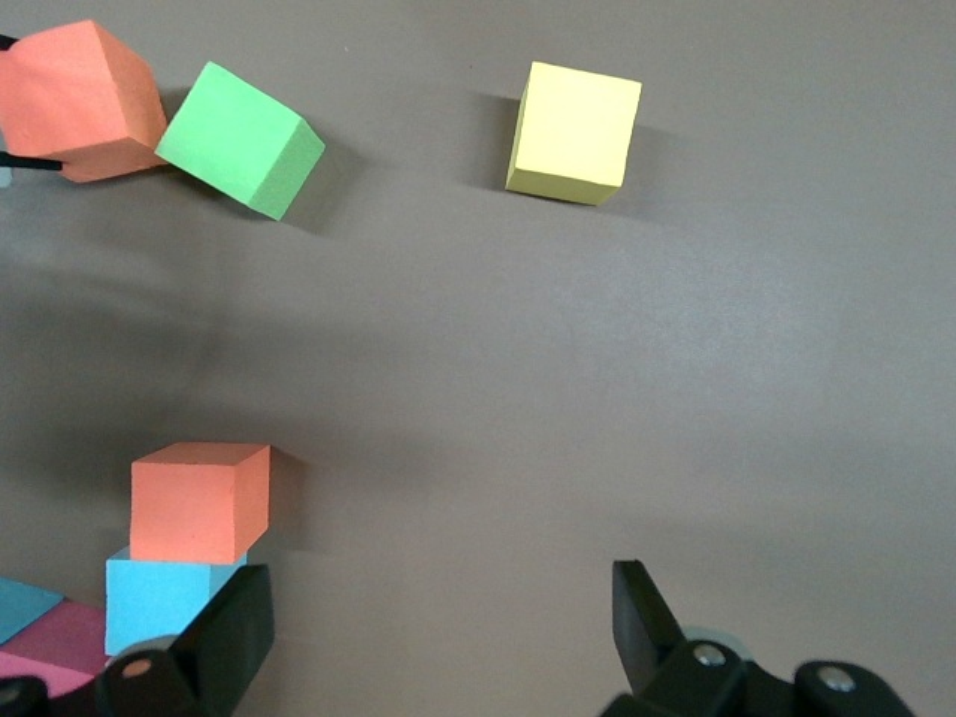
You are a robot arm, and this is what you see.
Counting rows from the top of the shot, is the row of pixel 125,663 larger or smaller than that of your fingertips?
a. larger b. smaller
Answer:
a.
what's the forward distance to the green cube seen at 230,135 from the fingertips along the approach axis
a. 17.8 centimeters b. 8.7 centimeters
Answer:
a.
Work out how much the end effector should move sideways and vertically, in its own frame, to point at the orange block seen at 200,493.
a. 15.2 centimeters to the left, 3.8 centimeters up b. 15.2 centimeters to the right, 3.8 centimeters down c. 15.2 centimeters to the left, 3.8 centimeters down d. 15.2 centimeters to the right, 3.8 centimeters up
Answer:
c.
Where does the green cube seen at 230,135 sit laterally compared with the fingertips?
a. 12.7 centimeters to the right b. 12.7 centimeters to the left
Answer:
b.
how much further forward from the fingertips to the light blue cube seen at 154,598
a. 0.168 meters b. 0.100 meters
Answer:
a.
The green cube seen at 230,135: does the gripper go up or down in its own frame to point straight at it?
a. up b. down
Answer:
a.
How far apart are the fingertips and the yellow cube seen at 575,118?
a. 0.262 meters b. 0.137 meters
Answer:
a.
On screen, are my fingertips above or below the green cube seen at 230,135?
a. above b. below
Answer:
b.
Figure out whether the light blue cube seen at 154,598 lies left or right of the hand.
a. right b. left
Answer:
b.
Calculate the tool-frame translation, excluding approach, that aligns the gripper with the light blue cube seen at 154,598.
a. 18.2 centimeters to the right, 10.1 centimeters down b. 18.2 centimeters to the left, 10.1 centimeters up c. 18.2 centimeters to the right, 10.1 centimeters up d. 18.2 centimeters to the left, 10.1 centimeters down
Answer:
d.
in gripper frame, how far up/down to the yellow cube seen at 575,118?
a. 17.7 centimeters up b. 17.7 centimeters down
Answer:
a.
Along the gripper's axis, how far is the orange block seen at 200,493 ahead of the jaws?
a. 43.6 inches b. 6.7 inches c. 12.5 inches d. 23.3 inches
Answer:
b.
